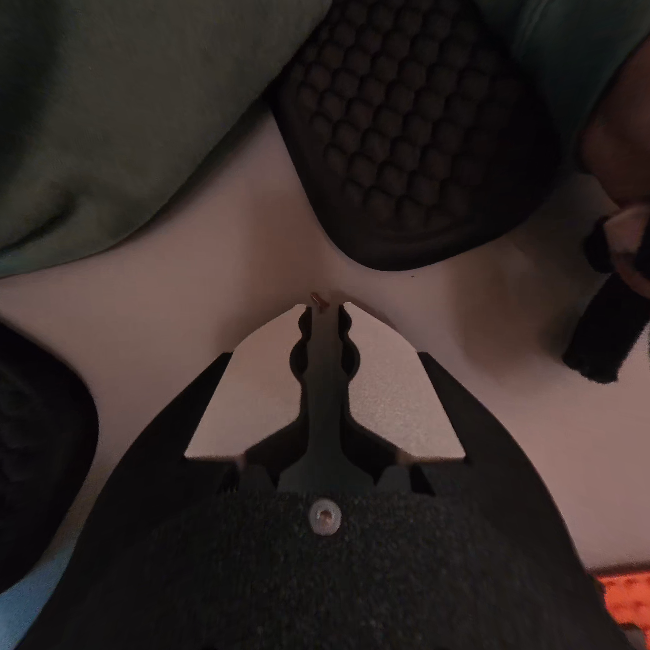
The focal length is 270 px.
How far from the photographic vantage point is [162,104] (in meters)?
0.128

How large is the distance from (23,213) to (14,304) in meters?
0.066

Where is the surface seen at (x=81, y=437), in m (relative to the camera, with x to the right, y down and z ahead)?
(-0.127, 0.059, 0.143)

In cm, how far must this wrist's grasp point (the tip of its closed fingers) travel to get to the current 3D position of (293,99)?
11.9

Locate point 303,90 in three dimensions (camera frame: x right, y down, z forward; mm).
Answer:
(-12, -130, 151)

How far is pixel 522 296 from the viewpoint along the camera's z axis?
140mm

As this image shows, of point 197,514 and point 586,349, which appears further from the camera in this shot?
point 586,349

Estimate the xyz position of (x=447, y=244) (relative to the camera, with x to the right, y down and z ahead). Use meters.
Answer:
(0.061, -0.040, 0.136)

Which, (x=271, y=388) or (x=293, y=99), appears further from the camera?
(x=293, y=99)

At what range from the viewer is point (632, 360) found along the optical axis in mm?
130

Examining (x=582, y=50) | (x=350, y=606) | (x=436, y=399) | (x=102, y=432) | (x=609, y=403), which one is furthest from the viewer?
(x=102, y=432)

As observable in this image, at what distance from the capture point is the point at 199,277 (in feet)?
0.528

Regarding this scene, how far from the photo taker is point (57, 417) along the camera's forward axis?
13.9cm

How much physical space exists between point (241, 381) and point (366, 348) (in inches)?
1.72

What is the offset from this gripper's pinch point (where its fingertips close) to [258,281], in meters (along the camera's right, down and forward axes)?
(-0.038, -0.016, 0.013)

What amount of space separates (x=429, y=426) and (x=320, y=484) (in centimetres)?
8.9

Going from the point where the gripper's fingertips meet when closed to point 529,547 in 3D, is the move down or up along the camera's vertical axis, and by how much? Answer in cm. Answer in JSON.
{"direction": "down", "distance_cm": 4.8}

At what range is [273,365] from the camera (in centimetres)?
9.0

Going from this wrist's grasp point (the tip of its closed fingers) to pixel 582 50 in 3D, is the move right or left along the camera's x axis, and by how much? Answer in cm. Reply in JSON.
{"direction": "right", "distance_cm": 9.6}

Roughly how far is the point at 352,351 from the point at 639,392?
142mm

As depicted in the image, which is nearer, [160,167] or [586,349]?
[586,349]

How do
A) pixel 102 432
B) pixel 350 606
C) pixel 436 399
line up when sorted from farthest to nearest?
1. pixel 102 432
2. pixel 436 399
3. pixel 350 606

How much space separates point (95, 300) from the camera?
0.165m

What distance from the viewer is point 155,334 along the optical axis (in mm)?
157

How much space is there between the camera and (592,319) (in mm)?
120

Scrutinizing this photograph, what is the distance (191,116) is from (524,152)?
0.164 m
